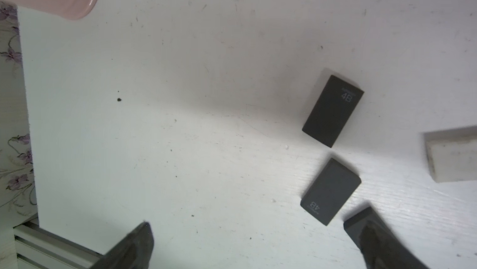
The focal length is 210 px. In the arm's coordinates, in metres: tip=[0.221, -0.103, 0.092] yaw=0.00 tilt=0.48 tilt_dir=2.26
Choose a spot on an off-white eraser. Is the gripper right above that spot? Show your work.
Off-white eraser: at (476, 156)
Where the gripper would land: (289, 167)
Error right in the picture ≈ 0.115 m
Error up in the picture ≈ 0.022 m
Picture right, in the arm's axes = (cos(yaw), sin(yaw)) = (cos(0.00), sin(0.00)) = (1.000, 0.000)
Picture up, in the arm's axes = (-sin(yaw), cos(yaw)) = (0.000, 1.000)
Move = error right * picture right + error up * picture up = 0.115 * (1.000, 0.000) + 0.022 * (0.000, 1.000) = (0.115, 0.022) m
Target = tip + move = (0.221, -0.103) + (0.115, 0.022) = (0.336, -0.081) m
Length of the move = sqrt(0.115^2 + 0.022^2) = 0.117 m
Lined up (within 0.02 m)? 0.117 >= 0.02, so no
